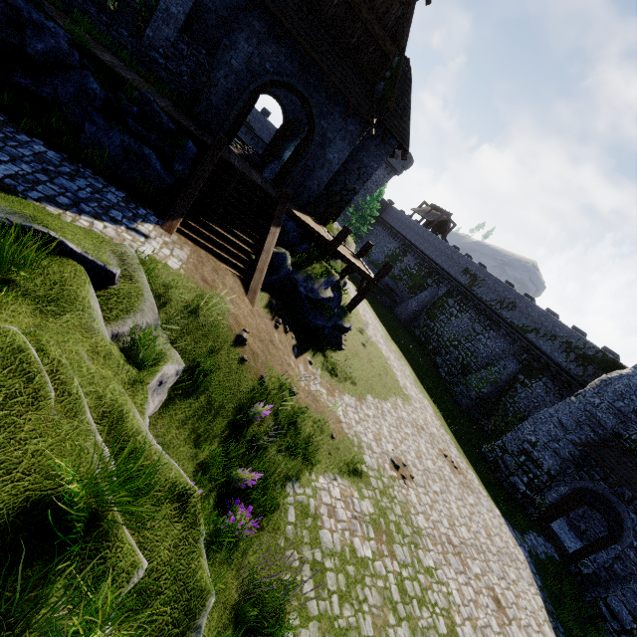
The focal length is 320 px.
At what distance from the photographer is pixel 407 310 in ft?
125

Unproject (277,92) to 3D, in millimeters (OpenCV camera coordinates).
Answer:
(-2910, -15952, 22438)

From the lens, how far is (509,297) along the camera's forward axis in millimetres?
29797

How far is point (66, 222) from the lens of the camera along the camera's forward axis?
5828mm

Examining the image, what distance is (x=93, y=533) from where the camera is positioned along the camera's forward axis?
2.85 m

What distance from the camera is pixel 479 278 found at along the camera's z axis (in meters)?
33.4

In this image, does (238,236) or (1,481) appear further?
(238,236)

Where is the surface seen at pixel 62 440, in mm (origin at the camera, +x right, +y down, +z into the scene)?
(-2474, 1177, 3074)

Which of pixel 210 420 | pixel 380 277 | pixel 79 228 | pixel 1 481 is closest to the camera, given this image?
pixel 1 481

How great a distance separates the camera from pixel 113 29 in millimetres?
13156

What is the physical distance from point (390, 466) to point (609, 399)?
1567 centimetres

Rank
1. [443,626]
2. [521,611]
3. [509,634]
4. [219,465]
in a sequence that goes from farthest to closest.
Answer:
1. [521,611]
2. [509,634]
3. [443,626]
4. [219,465]

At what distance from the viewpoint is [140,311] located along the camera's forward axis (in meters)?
5.79

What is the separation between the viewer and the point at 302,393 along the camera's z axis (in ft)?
35.7

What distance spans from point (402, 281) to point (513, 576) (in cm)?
3504

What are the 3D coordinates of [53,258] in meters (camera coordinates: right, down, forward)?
(-4.09, -0.93, 4.91)

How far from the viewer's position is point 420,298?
1490 inches

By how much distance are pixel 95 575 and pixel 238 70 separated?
50.6 feet

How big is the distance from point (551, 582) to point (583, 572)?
3.36 m

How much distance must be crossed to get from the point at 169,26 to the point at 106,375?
1626cm

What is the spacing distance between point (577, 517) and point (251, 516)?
28.6 metres

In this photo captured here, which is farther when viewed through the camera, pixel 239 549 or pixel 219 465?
pixel 219 465

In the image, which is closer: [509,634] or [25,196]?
[25,196]
